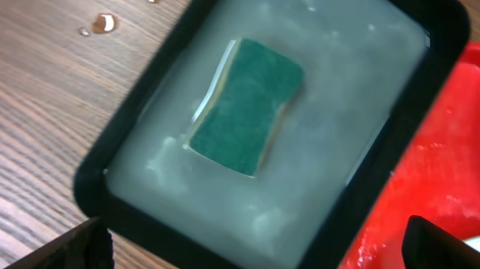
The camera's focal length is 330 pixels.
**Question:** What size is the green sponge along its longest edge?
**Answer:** About 8.9 centimeters, I think.

